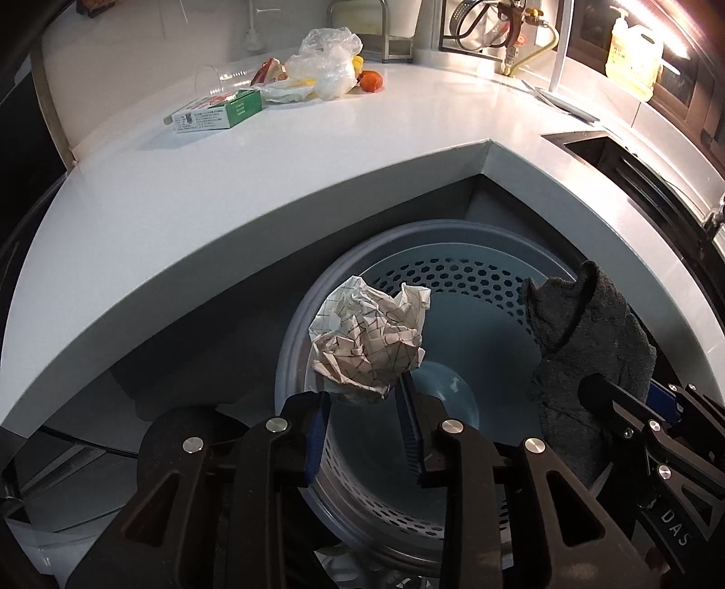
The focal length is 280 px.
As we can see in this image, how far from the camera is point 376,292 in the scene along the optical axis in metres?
0.11

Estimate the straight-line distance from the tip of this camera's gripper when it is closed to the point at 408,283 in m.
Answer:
0.14

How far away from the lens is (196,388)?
0.669 ft

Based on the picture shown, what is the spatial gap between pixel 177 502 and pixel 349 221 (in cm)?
16.6

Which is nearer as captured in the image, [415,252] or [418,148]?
[418,148]

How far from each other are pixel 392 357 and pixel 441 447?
3.9 centimetres

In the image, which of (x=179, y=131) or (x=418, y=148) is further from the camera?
(x=179, y=131)

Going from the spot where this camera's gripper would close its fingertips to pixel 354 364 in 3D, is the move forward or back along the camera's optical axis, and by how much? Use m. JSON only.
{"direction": "back", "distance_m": 0.034}

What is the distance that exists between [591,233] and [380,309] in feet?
0.60

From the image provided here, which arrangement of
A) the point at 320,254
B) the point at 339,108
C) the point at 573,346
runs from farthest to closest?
the point at 339,108, the point at 320,254, the point at 573,346

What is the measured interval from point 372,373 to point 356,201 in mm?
107

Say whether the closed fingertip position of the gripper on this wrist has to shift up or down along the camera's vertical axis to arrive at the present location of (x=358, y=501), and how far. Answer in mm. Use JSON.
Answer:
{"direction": "down", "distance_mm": 87}

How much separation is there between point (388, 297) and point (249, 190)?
10.0cm

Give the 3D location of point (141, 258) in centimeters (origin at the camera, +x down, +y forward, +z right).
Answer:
(-2.4, 11.4, -12.0)

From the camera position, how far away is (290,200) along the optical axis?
0.13m

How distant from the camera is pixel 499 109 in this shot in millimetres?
249

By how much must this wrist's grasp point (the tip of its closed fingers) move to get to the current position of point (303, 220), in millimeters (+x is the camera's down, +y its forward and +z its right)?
(-81, 16, -33)

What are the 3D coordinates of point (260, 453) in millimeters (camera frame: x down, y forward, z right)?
(40, 64, -28)

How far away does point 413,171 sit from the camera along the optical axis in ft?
0.55

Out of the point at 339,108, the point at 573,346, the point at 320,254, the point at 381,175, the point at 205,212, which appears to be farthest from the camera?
the point at 339,108

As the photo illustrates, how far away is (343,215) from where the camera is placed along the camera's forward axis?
0.534 ft

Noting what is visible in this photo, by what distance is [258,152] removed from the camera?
16.6cm

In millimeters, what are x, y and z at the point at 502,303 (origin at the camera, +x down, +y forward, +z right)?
(0, 258, 143)

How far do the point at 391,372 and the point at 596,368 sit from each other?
101 millimetres

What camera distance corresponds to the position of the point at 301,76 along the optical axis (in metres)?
0.21

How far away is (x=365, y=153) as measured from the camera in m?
0.16

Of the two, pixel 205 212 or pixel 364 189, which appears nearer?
pixel 205 212
